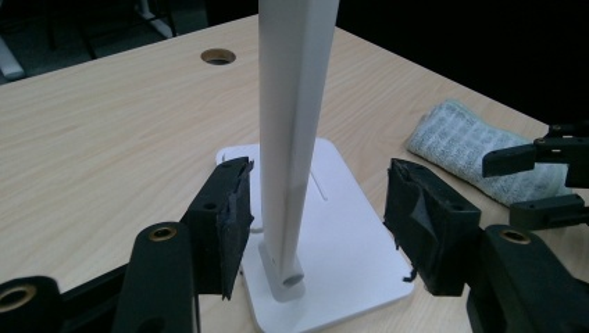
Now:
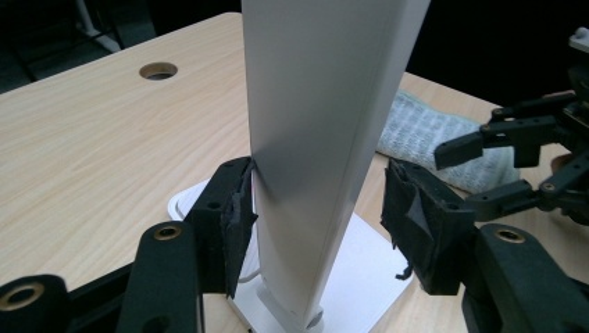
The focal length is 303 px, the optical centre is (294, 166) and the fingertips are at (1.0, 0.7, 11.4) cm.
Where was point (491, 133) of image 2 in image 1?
[545, 148]
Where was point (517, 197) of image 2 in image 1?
[567, 210]
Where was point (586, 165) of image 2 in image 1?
out of view
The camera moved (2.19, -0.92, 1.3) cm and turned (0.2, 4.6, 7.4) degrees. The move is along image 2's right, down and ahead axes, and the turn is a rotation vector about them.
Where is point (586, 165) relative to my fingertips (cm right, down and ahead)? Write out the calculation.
Same point in image 1: out of view, so can't triangulate
Depth by eye ≈ 19.1 cm
Right of the camera ≈ 18.6 cm
Down from the camera ≈ -0.1 cm
Offset = (right, down, depth) - fingertips = (18.6, -0.1, 19.1) - (1.0, 0.7, 11.4) = (17.6, -0.8, 7.7) cm
Between the fingers? no
